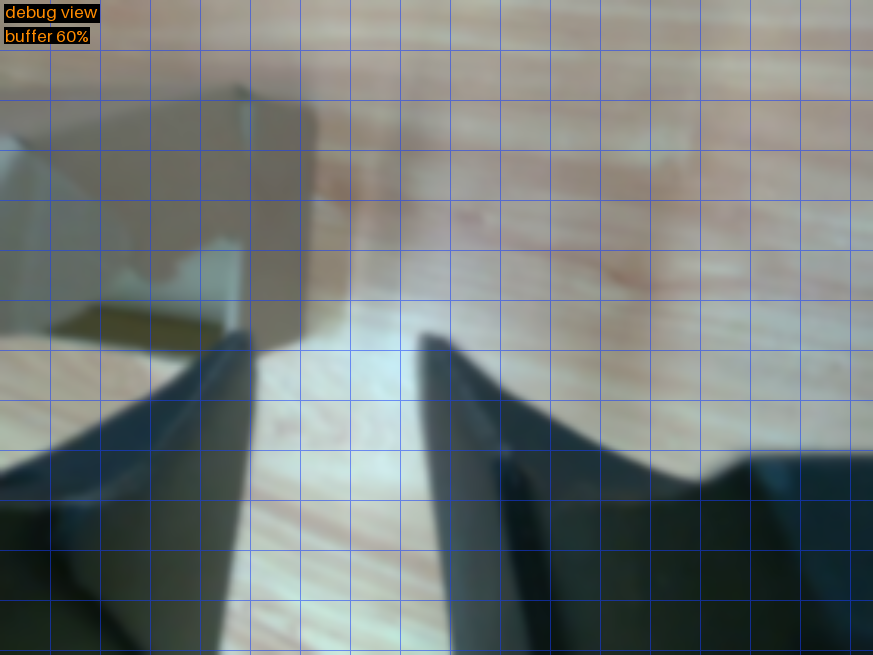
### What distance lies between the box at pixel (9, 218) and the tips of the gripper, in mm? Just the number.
74

